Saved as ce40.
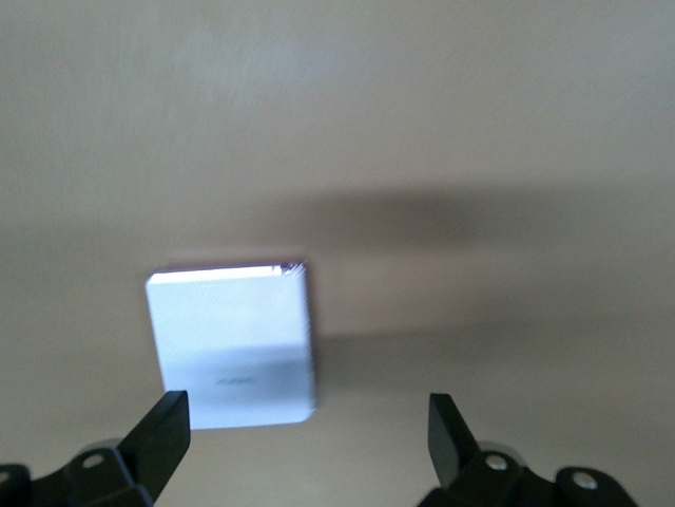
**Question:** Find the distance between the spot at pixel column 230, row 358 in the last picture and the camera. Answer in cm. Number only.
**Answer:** 21.1

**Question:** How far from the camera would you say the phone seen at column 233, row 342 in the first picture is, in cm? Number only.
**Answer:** 20.9

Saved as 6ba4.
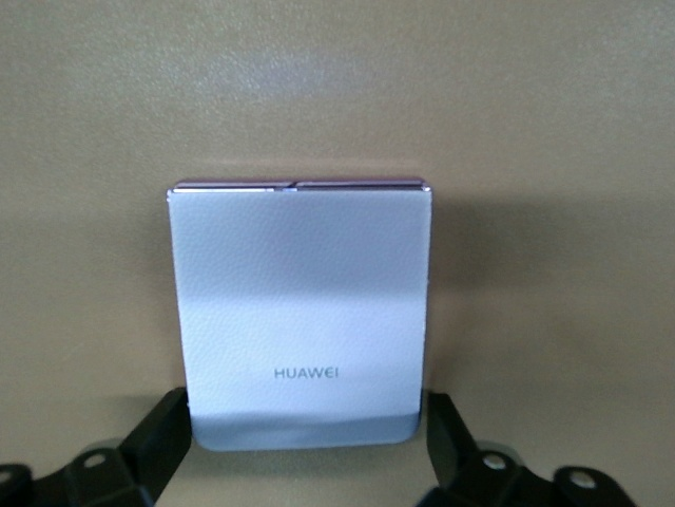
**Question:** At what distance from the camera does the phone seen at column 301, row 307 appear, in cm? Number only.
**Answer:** 12.6

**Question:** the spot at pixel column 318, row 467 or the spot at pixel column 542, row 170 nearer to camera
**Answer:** spot at pixel column 542, row 170

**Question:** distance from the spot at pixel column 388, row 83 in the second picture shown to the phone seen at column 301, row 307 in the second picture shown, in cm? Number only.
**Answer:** 7.2

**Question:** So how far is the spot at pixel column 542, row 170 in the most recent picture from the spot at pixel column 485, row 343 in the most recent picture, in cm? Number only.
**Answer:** 6.1

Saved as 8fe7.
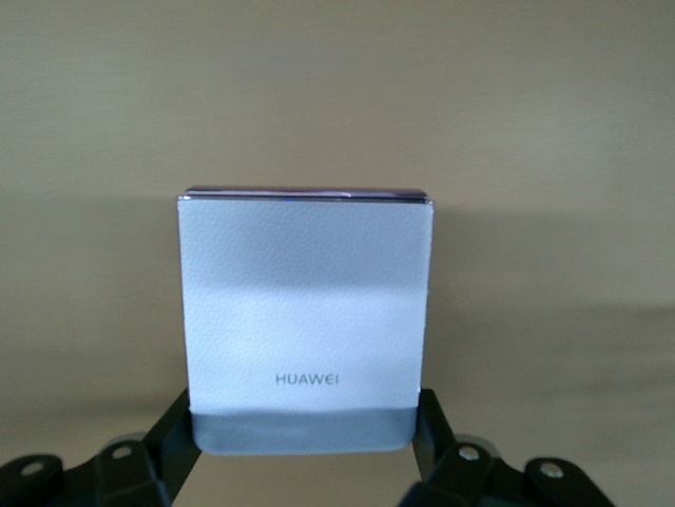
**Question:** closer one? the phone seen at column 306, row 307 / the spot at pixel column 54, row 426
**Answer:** phone seen at column 306, row 307

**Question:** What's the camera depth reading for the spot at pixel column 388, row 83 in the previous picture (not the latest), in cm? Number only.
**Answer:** 12.2

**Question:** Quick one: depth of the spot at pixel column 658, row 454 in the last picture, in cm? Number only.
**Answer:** 26.2

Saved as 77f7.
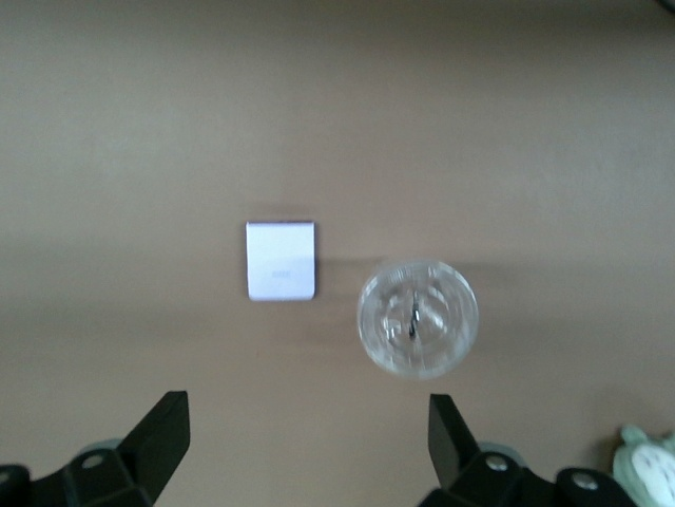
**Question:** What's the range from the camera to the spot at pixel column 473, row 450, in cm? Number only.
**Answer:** 11.4

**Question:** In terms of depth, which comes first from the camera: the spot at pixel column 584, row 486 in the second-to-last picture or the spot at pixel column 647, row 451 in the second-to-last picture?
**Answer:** spot at pixel column 584, row 486 in the second-to-last picture

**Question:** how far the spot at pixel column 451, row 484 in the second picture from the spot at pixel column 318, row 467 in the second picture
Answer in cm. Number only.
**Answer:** 7.3

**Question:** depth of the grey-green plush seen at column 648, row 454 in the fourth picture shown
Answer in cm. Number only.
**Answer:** 46.7

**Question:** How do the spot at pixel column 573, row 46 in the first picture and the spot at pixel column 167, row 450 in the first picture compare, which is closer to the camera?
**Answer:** spot at pixel column 167, row 450 in the first picture

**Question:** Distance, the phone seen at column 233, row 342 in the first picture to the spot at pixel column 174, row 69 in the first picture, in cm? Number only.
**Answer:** 13.4

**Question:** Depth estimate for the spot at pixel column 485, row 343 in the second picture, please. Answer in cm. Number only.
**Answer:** 14.3

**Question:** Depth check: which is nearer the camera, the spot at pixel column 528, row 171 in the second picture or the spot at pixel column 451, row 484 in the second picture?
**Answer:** spot at pixel column 451, row 484 in the second picture

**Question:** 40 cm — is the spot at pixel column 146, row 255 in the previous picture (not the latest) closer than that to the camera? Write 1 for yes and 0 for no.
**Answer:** 1

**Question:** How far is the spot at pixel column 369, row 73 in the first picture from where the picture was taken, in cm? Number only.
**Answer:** 18.6

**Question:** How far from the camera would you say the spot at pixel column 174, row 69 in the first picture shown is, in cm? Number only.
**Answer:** 18.5

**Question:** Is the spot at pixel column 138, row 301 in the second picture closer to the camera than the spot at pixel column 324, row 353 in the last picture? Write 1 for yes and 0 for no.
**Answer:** 1

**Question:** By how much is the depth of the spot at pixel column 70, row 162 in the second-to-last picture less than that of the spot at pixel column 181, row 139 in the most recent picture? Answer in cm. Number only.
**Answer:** 27.0

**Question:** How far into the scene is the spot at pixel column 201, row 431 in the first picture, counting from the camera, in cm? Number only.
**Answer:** 23.7

